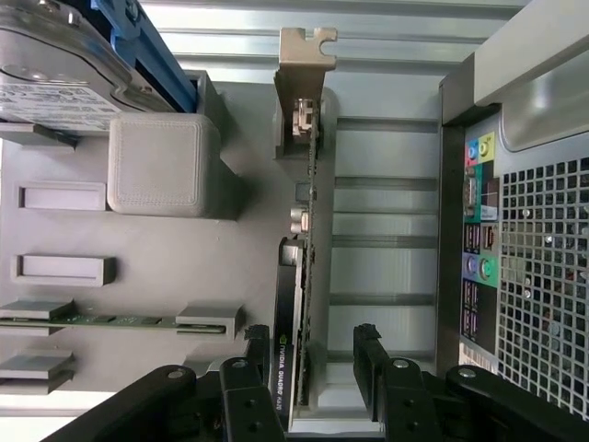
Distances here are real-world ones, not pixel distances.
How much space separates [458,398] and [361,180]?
0.17 m

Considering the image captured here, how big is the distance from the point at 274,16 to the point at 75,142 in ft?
0.51

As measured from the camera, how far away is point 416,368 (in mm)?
104

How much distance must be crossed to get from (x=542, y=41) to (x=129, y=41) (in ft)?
0.50

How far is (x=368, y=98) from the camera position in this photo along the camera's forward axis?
24.5 cm

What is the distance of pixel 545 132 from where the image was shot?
16.1cm

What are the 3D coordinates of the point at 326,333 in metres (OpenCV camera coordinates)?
(0.022, 0.073, 0.244)

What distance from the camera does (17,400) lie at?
0.810 ft

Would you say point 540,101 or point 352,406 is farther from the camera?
point 352,406

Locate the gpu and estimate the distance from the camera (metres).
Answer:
[303, 267], 0.165 metres

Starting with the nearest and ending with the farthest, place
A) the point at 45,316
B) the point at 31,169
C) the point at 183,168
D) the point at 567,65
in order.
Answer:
the point at 183,168, the point at 567,65, the point at 45,316, the point at 31,169

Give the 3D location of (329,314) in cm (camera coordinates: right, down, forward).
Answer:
(2.5, 6.1, 24.8)

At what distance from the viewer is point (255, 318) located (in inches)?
9.48

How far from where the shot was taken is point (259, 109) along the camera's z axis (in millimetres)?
238

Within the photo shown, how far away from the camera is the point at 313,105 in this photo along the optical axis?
0.525 feet

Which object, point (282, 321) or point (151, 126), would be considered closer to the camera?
point (151, 126)

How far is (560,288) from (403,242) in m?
0.10

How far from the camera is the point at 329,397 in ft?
0.81
